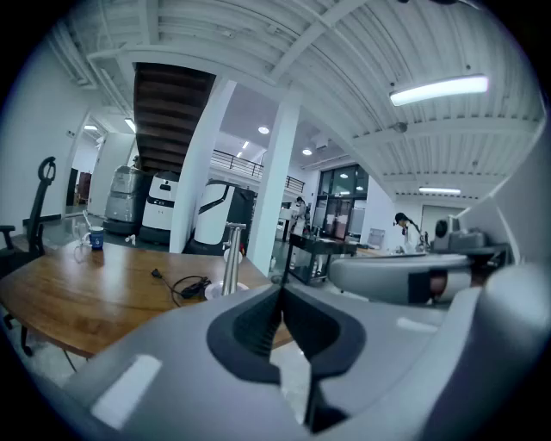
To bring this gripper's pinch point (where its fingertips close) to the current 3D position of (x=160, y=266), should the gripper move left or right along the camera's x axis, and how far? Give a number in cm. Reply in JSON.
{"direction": "left", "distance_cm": 47.1}

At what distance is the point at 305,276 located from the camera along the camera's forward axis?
58.74 inches

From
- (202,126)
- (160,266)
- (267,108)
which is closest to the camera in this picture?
(160,266)

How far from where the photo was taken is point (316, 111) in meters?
1.461

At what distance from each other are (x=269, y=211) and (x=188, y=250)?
1128mm

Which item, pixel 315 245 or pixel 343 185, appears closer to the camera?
pixel 315 245

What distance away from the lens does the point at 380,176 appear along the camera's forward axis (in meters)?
2.782

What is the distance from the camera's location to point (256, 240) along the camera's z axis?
1.261m

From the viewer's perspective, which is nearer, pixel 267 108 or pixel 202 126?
pixel 202 126

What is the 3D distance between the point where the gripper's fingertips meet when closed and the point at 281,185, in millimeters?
1287

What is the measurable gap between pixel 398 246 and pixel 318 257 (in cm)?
427.2

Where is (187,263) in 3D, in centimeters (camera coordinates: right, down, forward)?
(-40.3, 19.4, 48.9)

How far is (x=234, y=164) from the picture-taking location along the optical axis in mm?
5825

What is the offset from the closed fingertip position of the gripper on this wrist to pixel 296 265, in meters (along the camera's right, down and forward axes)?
(0.251, 0.595, 1.664)

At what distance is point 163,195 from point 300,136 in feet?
18.286

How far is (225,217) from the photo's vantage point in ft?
4.855

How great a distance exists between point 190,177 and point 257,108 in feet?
13.945

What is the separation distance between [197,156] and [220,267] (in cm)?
127.0

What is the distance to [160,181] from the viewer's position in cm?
134.6

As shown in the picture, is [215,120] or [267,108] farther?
[267,108]

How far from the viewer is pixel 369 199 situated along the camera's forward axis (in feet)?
15.736

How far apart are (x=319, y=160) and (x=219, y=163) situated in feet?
17.163

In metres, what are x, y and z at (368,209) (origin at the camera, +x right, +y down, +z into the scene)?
(3.791, -0.438, 4.788)

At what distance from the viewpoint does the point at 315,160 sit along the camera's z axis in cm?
684.1

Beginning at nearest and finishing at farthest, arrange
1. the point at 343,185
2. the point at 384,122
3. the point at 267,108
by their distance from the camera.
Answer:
the point at 384,122
the point at 267,108
the point at 343,185

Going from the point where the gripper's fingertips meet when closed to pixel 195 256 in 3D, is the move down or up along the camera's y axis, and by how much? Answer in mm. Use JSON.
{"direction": "down", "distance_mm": 133}

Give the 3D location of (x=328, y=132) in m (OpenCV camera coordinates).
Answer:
(0.799, -1.408, 1.765)
